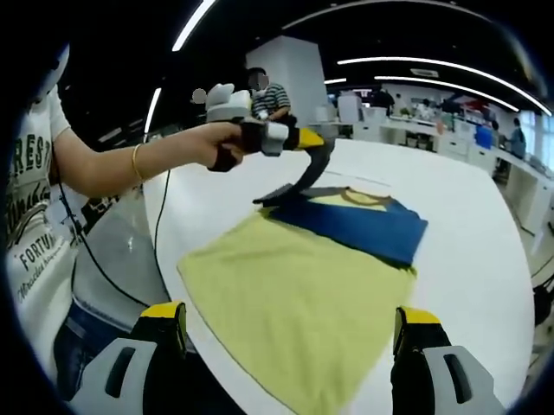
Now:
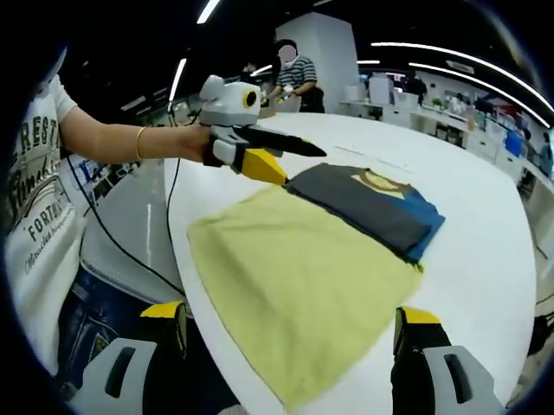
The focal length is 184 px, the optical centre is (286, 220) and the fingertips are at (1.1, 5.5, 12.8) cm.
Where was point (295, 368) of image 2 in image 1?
[314, 385]
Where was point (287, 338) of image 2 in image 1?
[299, 358]
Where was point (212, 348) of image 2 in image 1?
[221, 379]
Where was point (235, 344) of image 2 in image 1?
[247, 372]
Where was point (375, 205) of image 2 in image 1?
[359, 220]
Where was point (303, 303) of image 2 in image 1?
[307, 323]
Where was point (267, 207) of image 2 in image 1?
[254, 235]
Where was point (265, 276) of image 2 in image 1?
[264, 302]
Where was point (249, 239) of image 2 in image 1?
[242, 268]
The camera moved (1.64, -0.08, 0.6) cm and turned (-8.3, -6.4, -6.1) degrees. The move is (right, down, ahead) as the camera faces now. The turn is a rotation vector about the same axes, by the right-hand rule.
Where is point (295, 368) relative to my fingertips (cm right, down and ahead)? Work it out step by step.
Match in image 1: (314, 385)
Lens distortion: too large to triangulate
Depth: about 14.6 cm
Right of the camera: about 1.0 cm
Down from the camera: about 15.5 cm
Offset = (right, down, depth) - fingertips = (1.0, 15.5, 14.6) - (1.1, 5.5, 12.8) = (-0.1, 10.0, 1.8) cm
Is that point where the fingertips would close? no
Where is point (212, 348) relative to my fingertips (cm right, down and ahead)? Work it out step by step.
Match in image 1: (221, 379)
Lens distortion: too large to triangulate
Depth: about 17.0 cm
Right of the camera: about -9.0 cm
Down from the camera: about 15.7 cm
Offset = (right, down, depth) - fingertips = (-9.0, 15.7, 17.0) - (1.1, 5.5, 12.8) = (-10.1, 10.2, 4.2) cm
Is that point where the fingertips would close? no
